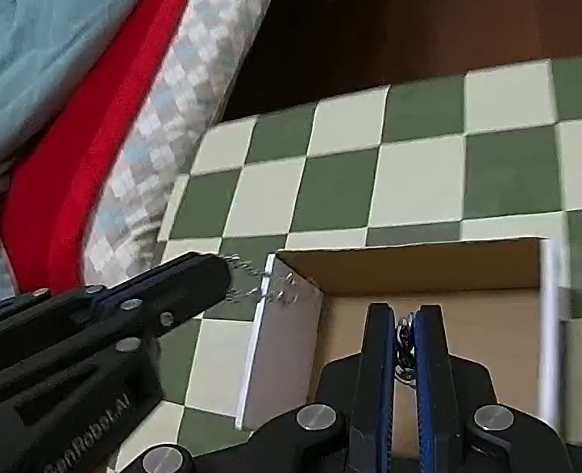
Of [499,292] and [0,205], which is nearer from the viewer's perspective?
[499,292]

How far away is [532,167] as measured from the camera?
318mm

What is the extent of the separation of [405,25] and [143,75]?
73.3cm

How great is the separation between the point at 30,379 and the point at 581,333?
278mm

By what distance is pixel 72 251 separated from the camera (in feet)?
1.662

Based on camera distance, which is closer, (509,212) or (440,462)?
(440,462)

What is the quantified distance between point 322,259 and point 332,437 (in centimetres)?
23.1

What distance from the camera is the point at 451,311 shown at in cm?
30.6

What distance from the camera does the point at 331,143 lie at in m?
0.431

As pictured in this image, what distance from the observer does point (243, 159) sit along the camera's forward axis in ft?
1.581

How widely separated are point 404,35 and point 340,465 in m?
1.159

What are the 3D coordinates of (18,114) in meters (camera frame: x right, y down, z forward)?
(-0.406, -0.160, 0.630)

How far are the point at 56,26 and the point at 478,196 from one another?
70.2 centimetres

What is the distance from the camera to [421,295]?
0.322 metres

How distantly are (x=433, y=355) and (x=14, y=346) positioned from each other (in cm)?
13.7

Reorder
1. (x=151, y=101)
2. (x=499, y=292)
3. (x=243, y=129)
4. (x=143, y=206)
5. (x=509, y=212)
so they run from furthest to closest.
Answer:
(x=151, y=101) → (x=143, y=206) → (x=243, y=129) → (x=509, y=212) → (x=499, y=292)

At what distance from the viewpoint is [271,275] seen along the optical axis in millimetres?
311

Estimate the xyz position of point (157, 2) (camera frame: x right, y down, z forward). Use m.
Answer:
(-0.229, -0.360, 0.712)

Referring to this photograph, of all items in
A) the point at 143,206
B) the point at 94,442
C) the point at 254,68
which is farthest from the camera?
the point at 254,68

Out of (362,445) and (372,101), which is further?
(372,101)

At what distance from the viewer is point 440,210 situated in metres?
0.344

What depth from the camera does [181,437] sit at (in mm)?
375

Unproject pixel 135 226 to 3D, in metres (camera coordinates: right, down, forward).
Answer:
(-0.173, -0.008, 0.533)
